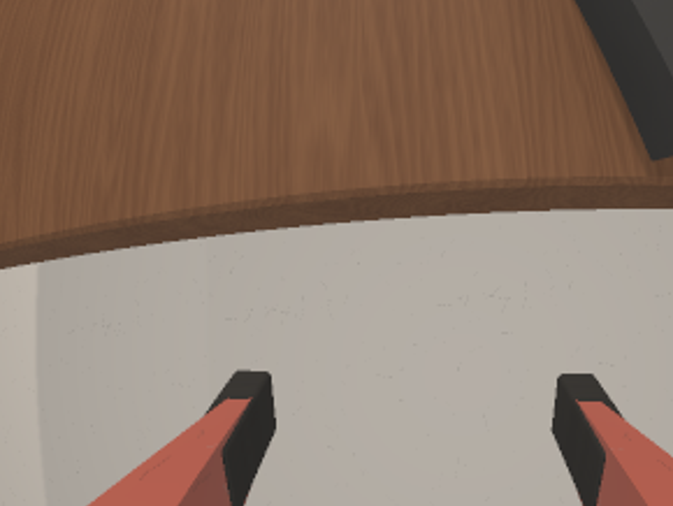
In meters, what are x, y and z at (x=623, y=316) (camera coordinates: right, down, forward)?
(0.388, 0.079, 0.698)

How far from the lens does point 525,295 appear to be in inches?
28.88

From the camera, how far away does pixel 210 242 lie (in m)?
0.852

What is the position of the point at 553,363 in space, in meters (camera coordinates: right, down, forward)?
(0.289, 0.144, 0.706)

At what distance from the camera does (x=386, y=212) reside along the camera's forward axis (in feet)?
0.595

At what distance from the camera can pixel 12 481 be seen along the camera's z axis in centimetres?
86.1

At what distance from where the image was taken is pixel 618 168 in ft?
0.488

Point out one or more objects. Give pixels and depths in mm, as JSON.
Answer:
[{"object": "block", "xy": [664, 15], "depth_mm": 123}]

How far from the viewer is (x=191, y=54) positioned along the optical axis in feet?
0.618

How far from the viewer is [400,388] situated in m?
0.745

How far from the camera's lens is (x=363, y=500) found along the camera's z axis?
0.724 metres
